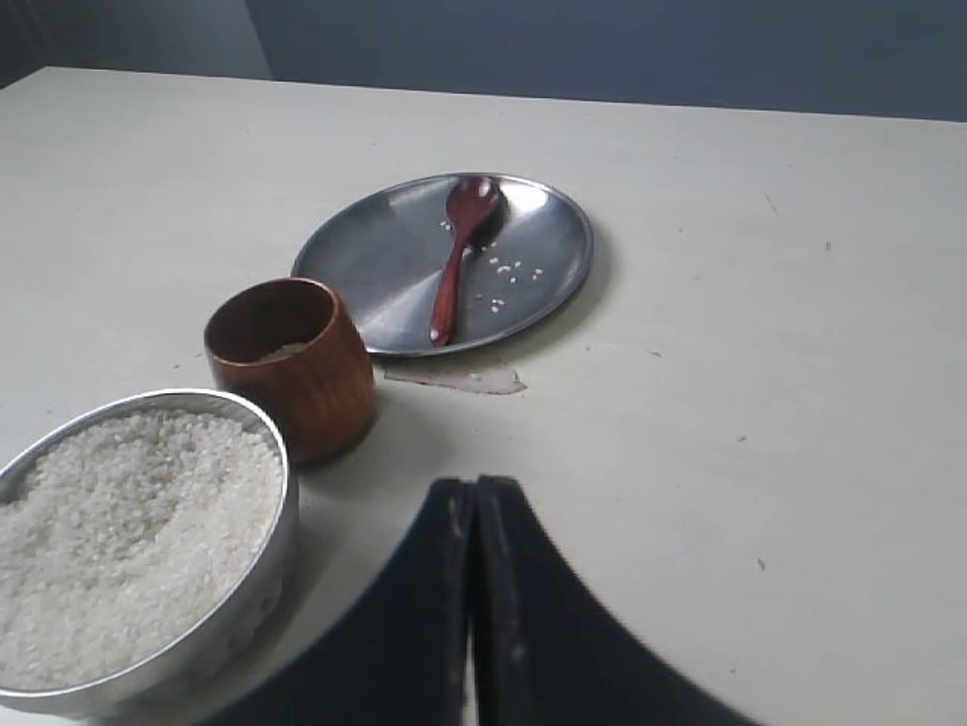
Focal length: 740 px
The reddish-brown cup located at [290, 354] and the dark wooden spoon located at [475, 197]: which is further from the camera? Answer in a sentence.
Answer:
When the reddish-brown cup located at [290, 354] and the dark wooden spoon located at [475, 197] are compared by camera distance, the farther is the dark wooden spoon.
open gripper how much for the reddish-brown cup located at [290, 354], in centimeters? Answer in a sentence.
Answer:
The breadth of the reddish-brown cup located at [290, 354] is about 6.0 cm.
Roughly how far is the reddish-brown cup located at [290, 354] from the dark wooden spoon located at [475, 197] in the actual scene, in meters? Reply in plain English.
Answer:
Straight-line distance, the reddish-brown cup located at [290, 354] to the dark wooden spoon located at [475, 197]: 0.239 m.
